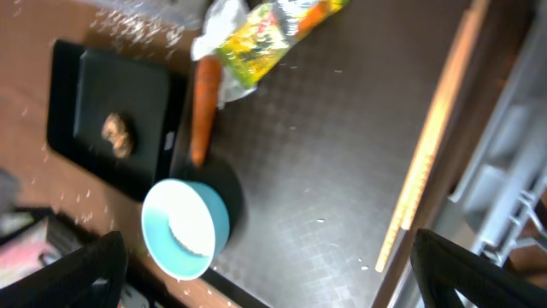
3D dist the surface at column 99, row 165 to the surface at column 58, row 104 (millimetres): 125
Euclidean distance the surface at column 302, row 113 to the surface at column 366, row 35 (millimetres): 96
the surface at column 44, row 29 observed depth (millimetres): 521
